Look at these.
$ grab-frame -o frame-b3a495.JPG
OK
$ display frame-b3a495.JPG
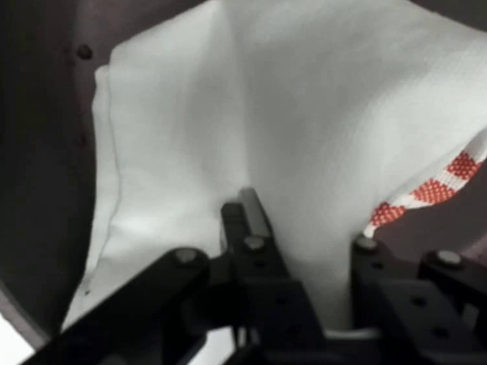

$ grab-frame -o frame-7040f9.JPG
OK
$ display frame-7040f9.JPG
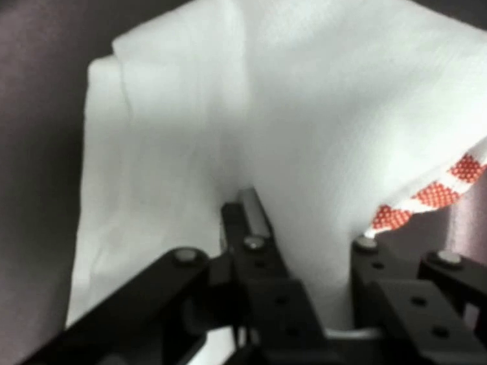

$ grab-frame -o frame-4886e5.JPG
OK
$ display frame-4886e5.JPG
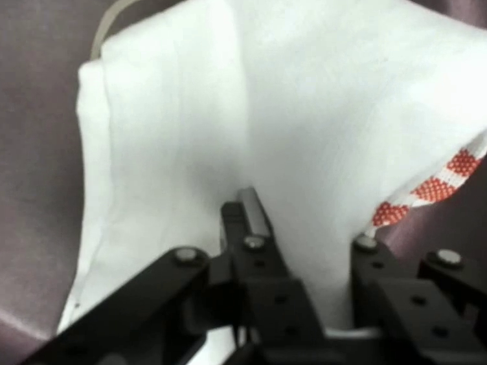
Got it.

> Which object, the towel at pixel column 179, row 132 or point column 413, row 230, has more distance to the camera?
Point column 413, row 230 is the more distant one.
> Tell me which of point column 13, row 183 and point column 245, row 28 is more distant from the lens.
That would be point column 13, row 183.
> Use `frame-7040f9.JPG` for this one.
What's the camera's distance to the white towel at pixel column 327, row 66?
147 millimeters.
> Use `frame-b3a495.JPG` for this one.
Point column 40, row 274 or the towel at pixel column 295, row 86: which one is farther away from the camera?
The more distant is point column 40, row 274.
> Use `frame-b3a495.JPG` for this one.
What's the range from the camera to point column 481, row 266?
About 125 millimeters.
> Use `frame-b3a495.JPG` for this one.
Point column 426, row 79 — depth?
Point column 426, row 79 sits about 138 millimeters away.
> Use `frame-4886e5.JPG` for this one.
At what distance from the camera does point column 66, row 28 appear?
Maybe 171 millimeters.
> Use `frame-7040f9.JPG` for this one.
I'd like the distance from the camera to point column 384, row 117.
About 139 millimeters from the camera.
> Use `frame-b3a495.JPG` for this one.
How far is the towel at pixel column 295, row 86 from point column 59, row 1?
My estimate is 100 millimeters.
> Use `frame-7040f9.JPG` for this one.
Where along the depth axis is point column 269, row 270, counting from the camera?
Somewhere near 113 millimeters.
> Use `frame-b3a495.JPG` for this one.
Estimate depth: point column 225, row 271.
Estimated at 122 millimeters.
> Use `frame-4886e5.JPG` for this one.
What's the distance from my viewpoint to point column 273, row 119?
Somewhere near 150 millimeters.
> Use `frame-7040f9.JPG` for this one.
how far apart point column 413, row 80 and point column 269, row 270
The distance is about 71 millimeters.
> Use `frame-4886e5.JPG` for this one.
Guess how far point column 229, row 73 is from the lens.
I'd say 155 millimeters.
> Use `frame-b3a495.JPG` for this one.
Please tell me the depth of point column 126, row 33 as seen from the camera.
It's roughly 188 millimeters from the lens.
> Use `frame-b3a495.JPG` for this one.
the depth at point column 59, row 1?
Maybe 176 millimeters.
